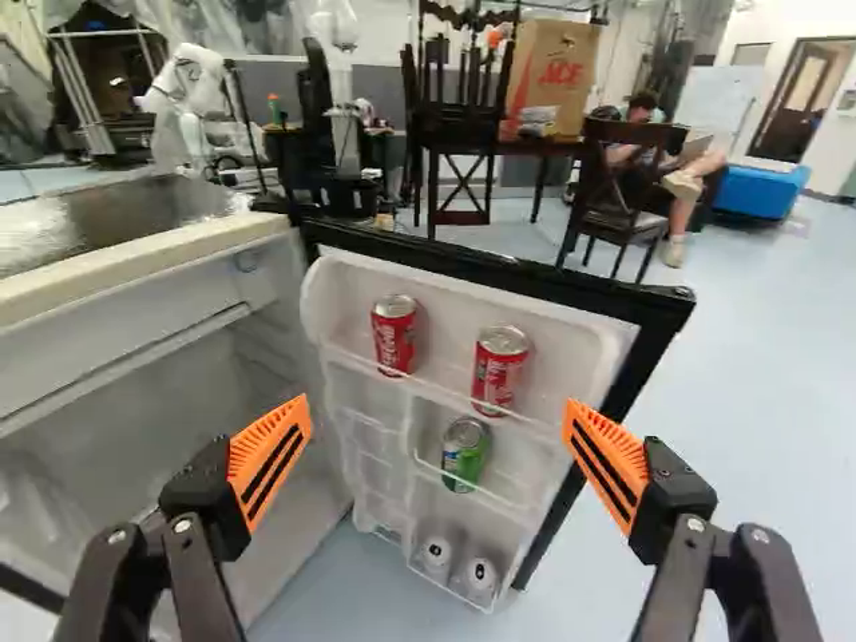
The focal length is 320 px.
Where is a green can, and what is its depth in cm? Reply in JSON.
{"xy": [464, 438], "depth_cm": 45.9}
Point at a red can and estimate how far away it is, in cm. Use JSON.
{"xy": [503, 344], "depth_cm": 34.2}
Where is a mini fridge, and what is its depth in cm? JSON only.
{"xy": [277, 327], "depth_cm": 61.1}
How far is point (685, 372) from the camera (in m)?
1.427
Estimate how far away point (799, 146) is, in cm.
491.4
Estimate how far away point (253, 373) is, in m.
0.800
